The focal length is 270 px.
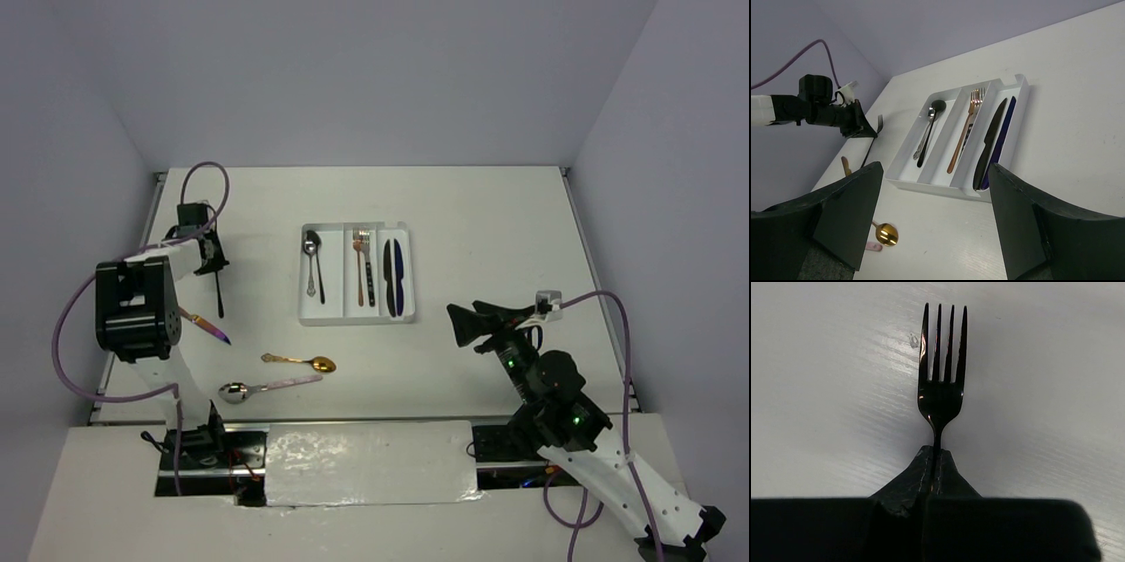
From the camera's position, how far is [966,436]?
0.494 ft

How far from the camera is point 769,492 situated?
0.166 metres

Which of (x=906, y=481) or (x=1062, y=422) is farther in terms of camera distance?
(x=1062, y=422)

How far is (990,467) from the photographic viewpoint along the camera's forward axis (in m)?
0.154

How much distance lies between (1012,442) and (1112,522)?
0.081 meters

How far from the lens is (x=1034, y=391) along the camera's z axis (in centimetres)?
14.3

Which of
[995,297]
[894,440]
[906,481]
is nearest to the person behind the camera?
[906,481]

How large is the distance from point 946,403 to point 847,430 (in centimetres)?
5.9

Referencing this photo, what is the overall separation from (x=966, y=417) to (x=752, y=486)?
13.5 cm

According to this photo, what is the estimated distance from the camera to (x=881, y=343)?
0.141 metres

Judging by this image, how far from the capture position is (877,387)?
0.147 meters

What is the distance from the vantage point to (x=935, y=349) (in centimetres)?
13.4

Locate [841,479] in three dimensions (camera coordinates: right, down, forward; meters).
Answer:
(-0.057, 0.034, 0.161)

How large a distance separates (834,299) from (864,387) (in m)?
0.046

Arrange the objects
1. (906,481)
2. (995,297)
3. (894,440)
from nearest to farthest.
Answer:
1. (906,481)
2. (995,297)
3. (894,440)

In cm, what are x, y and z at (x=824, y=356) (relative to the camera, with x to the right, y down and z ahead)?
(-6.0, -3.5, 14.5)

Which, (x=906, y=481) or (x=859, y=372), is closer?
(x=906, y=481)

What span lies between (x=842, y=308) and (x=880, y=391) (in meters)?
0.046

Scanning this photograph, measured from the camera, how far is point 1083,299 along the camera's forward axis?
0.429 feet

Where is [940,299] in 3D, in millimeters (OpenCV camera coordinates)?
(1, -61, 135)

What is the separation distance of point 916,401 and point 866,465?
0.157 feet

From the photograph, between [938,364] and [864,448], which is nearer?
[938,364]

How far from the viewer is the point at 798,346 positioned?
5.68 inches
